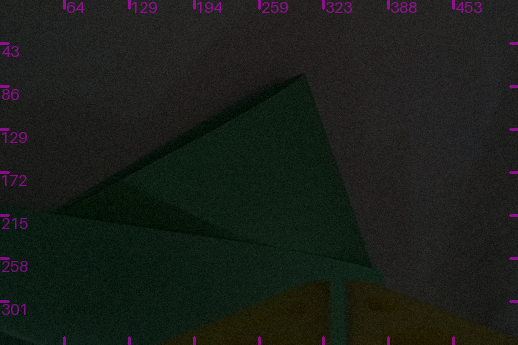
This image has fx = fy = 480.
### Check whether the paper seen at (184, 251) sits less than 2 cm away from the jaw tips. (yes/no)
no

